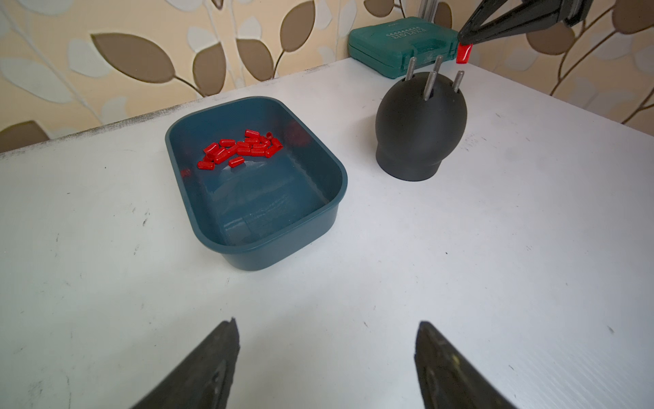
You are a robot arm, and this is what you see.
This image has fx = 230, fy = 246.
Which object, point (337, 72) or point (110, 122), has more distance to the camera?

It's point (337, 72).

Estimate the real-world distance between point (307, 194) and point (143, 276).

~0.207 m

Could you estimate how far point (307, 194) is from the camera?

About 0.319 m from the camera.

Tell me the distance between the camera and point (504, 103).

Around 0.480 m.

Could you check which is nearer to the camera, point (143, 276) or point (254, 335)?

Point (254, 335), it seems.

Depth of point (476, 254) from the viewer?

Somewhere near 0.265 m.

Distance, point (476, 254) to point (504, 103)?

Just about 0.390 m.

